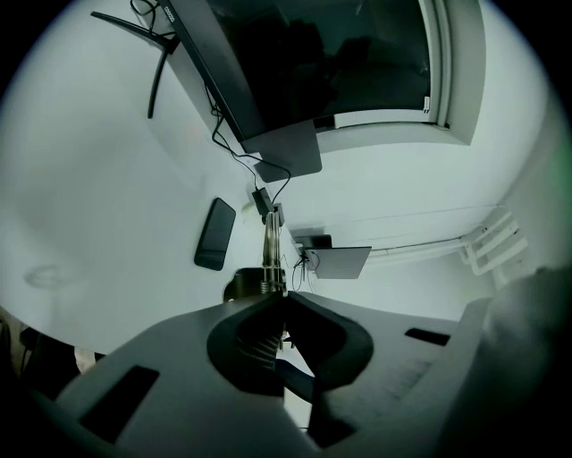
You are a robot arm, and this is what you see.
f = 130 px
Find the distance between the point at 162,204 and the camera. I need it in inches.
7.2in.
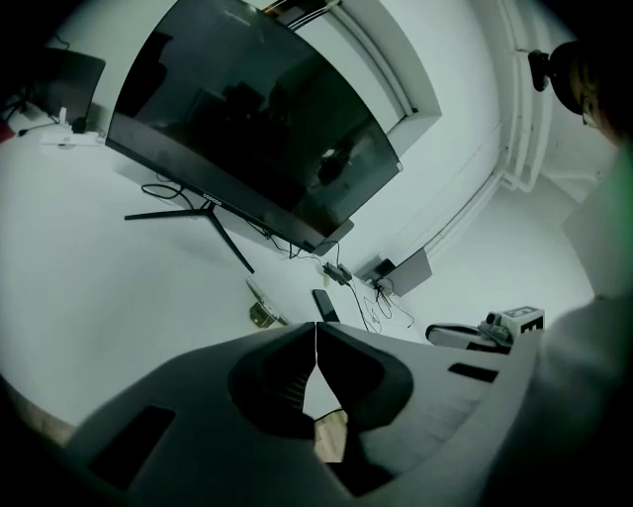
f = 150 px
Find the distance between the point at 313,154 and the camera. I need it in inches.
10.6in.
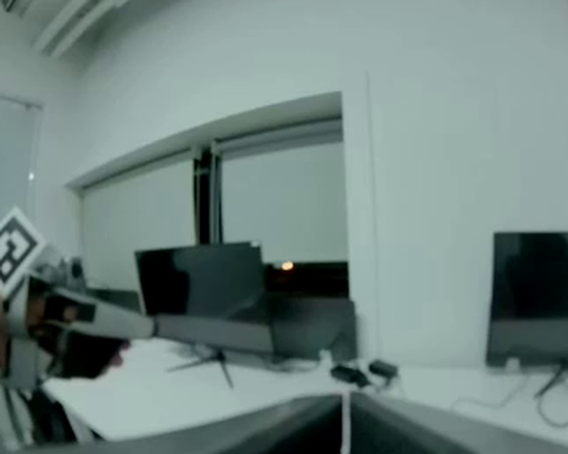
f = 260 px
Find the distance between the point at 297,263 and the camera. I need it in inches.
47.1in.
